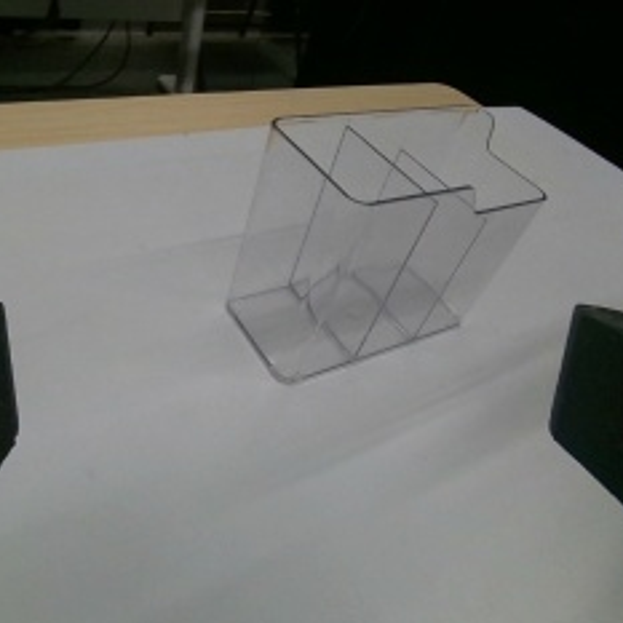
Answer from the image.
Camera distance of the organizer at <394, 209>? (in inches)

8.3in.

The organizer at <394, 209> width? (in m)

0.137m

